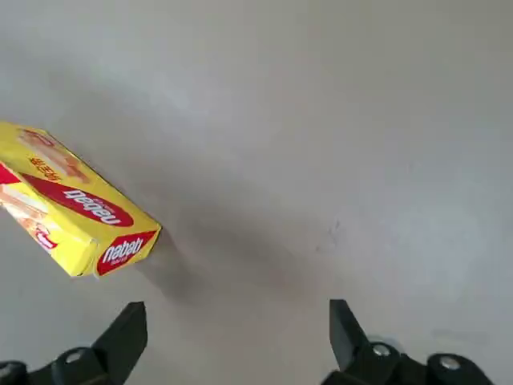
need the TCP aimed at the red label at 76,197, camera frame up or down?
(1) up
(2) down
(1)

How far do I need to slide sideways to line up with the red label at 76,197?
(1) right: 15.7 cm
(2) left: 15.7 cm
(2)

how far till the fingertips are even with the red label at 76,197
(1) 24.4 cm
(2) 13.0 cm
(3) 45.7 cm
(2)

